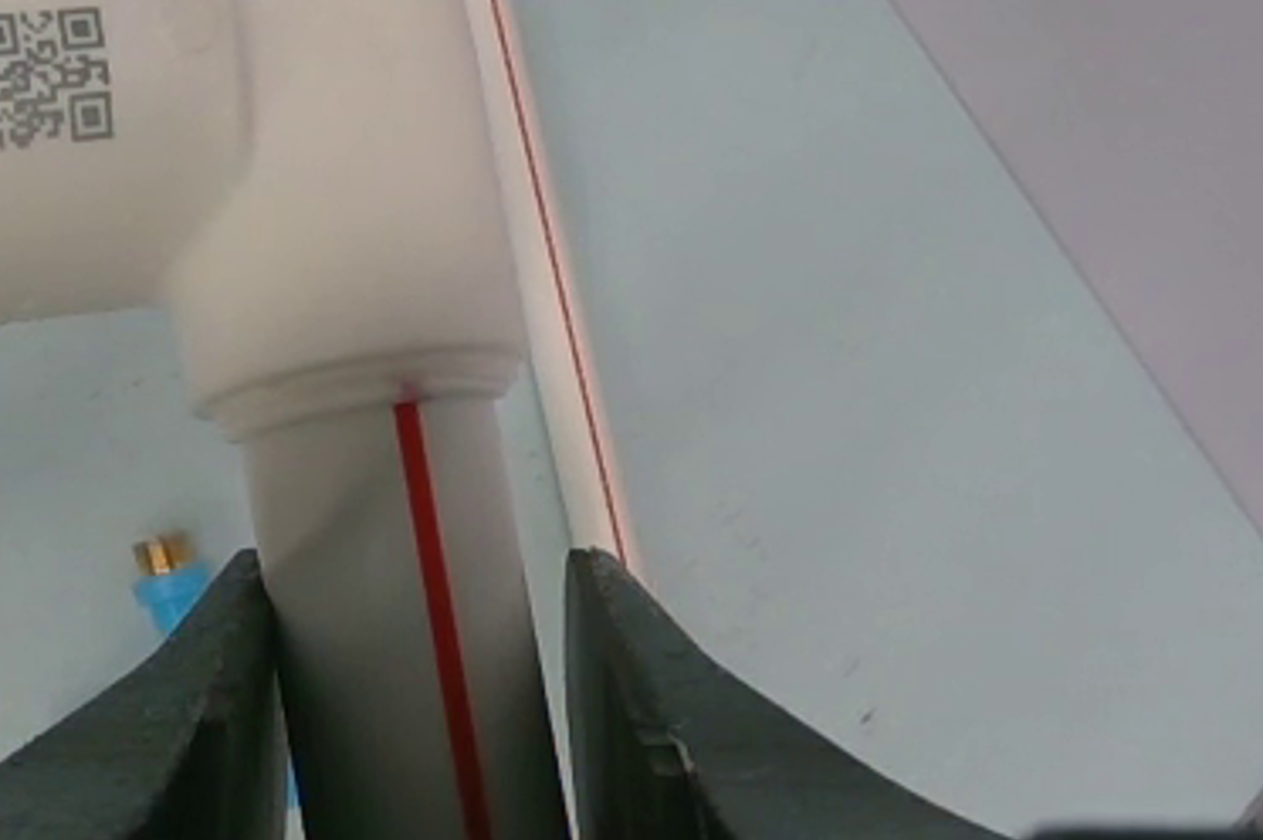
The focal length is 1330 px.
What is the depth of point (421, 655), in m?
0.120
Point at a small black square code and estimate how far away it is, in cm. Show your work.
Pixel: (42, 59)
Edge pixels: (36, 12), (49, 140)
Apparent size = sqrt((49 - 36)^2 + (140 - 12)^2) = 129 px
Actual size ≈ 1.1 cm
Depth = focal length * actual size / apparent size = 1330 * 1.1 / 129 = 11.3 cm
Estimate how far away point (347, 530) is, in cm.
12.2
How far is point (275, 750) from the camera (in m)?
0.122
